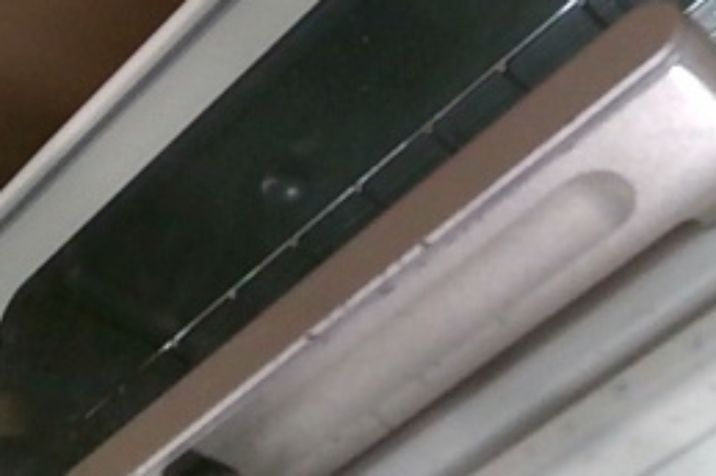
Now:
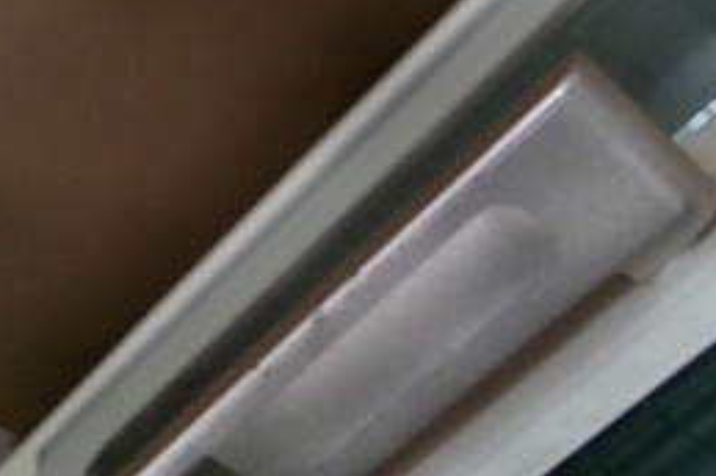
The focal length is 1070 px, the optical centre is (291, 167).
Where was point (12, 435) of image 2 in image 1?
out of view
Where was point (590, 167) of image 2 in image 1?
moved
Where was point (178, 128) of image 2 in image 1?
out of view
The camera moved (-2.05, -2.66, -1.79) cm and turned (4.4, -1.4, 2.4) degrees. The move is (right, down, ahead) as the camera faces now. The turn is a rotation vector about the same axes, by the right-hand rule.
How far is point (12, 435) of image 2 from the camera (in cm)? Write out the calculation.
In image 1: out of view, so can't triangulate
Estimated depth: about 38.8 cm
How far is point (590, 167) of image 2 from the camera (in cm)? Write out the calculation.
In image 1: it moved, so can't triangulate
Estimated depth: about 18.2 cm
